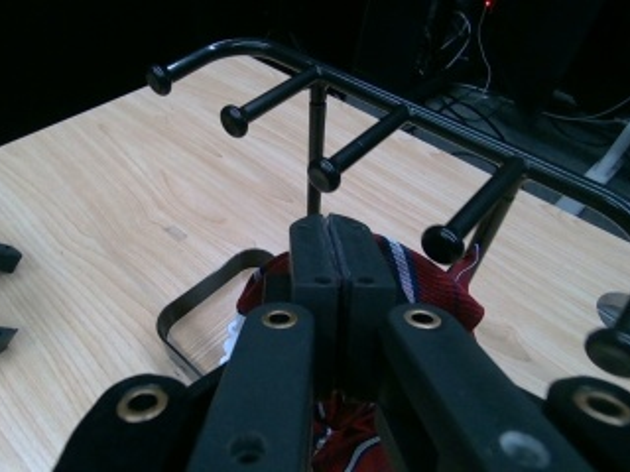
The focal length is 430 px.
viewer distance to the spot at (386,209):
40 centimeters
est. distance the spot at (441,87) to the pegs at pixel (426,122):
176 centimeters
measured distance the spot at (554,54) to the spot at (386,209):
126 centimeters
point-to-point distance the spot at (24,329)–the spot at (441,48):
178 centimeters
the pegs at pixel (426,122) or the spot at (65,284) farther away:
the spot at (65,284)
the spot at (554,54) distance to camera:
133 centimeters
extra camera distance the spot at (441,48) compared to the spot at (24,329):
142 centimeters
